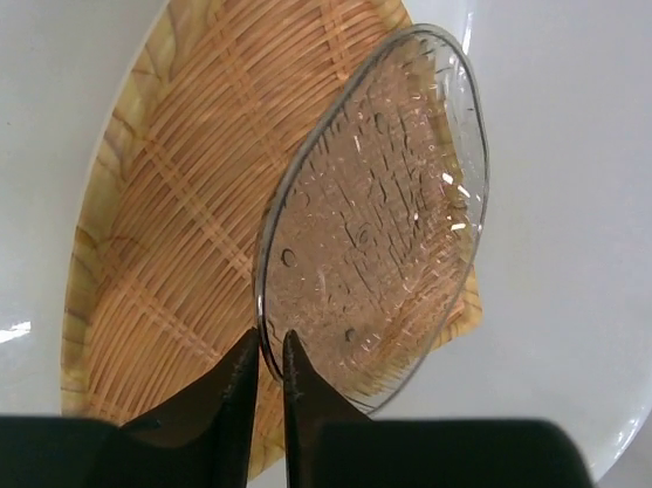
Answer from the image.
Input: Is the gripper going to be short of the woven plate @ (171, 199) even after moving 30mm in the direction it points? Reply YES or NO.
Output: YES
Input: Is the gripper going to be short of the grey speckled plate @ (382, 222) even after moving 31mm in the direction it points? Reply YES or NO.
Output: YES
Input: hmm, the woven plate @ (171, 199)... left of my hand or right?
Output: To center on the woven plate @ (171, 199), the arm must translate left.
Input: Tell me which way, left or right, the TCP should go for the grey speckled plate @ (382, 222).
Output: The lateral correction needed for the grey speckled plate @ (382, 222) is to the right.
